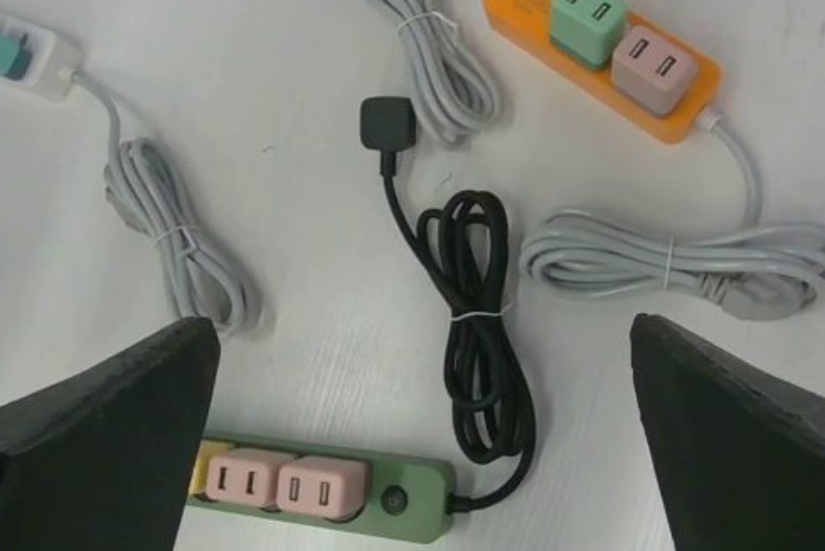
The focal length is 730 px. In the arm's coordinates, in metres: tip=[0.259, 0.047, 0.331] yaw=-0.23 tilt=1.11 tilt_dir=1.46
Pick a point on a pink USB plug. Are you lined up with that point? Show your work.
Pink USB plug: at (654, 68)
Where the gripper would land if lowered vertically: (550, 377)
Offset right in the image ≈ 0.069 m
Offset up in the image ≈ 0.163 m
Image right, in the arm's axes = (cos(yaw), sin(yaw)) = (cos(-0.23), sin(-0.23)) = (0.974, -0.228)
Image up, in the arm's axes = (-sin(yaw), cos(yaw)) = (0.228, 0.974)
Move = offset right * image right + offset up * image up = 0.069 * (0.974, -0.228) + 0.163 * (0.228, 0.974) = (0.104, 0.143) m
Goal = tip + move = (0.259, 0.047) + (0.104, 0.143) = (0.363, 0.190) m
Distance to move = sqrt(0.104^2 + 0.143^2) = 0.177 m
Lined up (within 0.02 m)? 0.177 >= 0.02, so no
